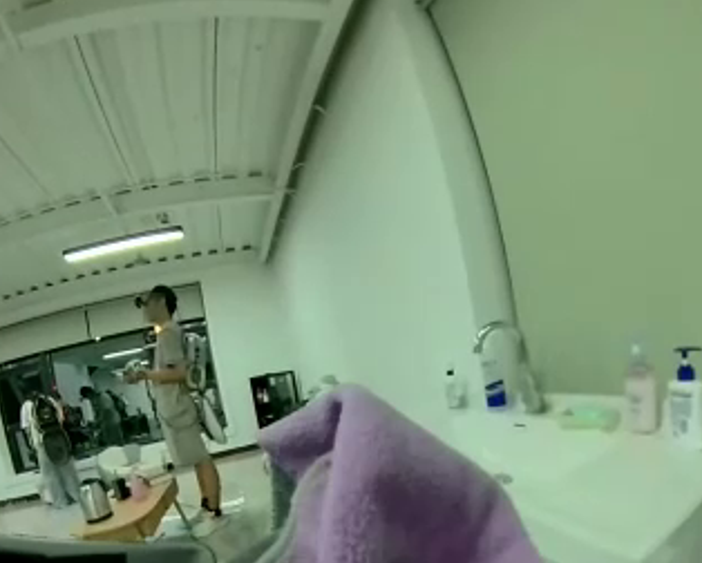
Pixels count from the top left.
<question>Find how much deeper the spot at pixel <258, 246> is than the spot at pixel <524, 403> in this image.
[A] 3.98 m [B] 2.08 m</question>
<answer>A</answer>
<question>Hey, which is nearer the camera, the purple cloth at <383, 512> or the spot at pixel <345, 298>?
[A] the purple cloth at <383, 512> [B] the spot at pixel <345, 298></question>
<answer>A</answer>
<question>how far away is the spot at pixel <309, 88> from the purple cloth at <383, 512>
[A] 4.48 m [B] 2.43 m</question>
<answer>B</answer>
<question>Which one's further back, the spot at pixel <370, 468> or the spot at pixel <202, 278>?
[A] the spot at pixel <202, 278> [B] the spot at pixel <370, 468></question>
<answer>A</answer>
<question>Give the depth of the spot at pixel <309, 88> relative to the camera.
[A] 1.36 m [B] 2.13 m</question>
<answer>B</answer>
